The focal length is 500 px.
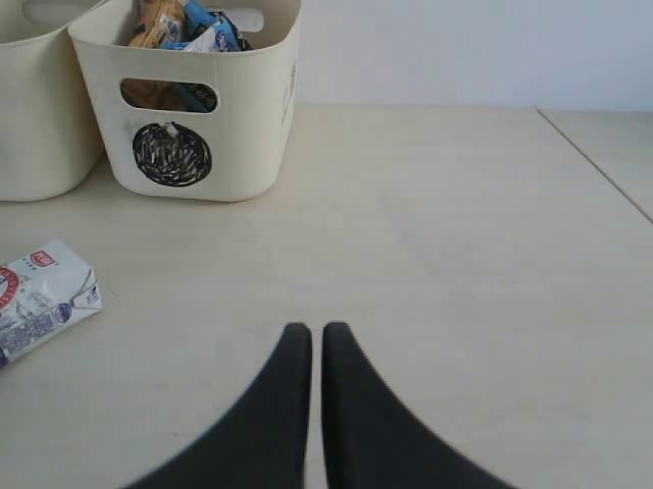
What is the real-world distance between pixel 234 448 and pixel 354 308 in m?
0.309

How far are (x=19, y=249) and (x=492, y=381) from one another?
370 millimetres

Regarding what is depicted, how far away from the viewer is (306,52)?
63.0cm

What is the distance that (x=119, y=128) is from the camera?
0.426 m

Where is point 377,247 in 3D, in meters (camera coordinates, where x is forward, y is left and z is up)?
(0.434, -0.045, -0.021)

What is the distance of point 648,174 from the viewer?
1.853 ft

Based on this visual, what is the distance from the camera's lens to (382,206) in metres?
0.485

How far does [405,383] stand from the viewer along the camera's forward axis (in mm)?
322

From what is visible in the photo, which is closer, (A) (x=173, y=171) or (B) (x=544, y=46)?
(A) (x=173, y=171)

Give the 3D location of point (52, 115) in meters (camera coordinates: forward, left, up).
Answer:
(0.422, 0.227, 0.090)

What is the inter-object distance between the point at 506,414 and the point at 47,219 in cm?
39.4

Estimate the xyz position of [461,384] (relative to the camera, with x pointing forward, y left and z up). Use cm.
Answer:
(32.4, -8.8, -10.3)

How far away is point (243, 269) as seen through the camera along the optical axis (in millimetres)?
402

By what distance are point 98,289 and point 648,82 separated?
2.353 feet

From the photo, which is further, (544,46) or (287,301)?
(544,46)

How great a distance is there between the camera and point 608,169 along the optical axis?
571 millimetres

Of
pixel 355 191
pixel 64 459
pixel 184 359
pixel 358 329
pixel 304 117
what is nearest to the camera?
pixel 64 459

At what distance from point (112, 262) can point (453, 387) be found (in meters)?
0.272

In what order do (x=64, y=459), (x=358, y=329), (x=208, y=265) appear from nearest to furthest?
(x=64, y=459), (x=358, y=329), (x=208, y=265)

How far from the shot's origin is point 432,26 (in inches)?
24.39

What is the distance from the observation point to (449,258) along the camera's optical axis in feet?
1.399

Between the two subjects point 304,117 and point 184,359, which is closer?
point 184,359

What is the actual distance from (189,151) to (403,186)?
0.216m
